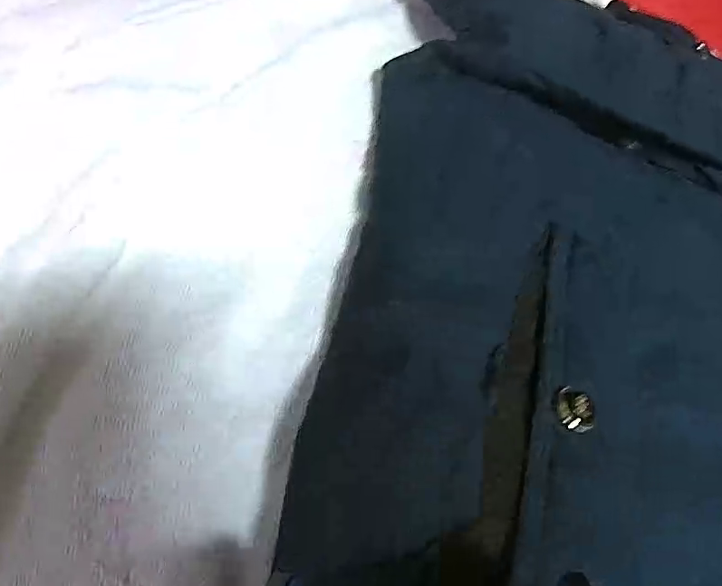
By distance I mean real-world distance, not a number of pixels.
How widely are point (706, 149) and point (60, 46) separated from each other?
1.319 ft

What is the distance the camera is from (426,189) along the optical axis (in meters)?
0.21

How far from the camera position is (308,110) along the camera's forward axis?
256 mm

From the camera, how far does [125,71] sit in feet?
0.85

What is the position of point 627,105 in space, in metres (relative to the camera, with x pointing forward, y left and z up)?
(0.297, -0.152, 0.123)

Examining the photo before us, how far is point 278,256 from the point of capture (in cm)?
19.3

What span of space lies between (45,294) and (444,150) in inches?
6.45

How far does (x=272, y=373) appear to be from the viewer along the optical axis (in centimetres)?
16.7

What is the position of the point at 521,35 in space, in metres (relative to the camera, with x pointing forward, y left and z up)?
(0.303, -0.089, 0.161)

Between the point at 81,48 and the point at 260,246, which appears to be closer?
the point at 260,246

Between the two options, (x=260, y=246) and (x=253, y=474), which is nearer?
(x=253, y=474)

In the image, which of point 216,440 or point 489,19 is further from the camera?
point 489,19

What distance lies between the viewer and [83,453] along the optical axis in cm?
14.7

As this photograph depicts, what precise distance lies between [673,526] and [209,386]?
0.15 metres

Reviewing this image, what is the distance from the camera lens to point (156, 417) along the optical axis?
0.501 ft

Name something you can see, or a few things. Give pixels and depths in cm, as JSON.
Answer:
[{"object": "navy padded jacket", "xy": [652, 384], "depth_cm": 17.4}, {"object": "white fleecy blanket", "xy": [44, 256], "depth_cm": 17.6}]

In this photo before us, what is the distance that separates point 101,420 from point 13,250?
7.8 cm

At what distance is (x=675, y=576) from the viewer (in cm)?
13.2
